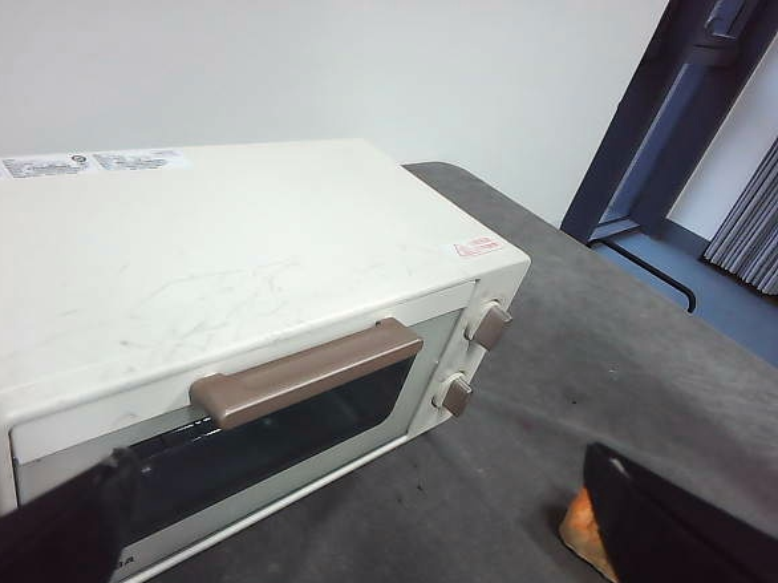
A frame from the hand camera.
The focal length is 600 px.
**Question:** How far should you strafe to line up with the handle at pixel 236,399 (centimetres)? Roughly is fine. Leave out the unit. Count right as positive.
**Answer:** -6

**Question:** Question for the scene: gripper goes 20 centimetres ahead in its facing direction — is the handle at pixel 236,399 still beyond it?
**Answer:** No

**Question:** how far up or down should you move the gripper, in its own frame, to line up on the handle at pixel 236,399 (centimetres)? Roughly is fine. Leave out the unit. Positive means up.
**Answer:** -6

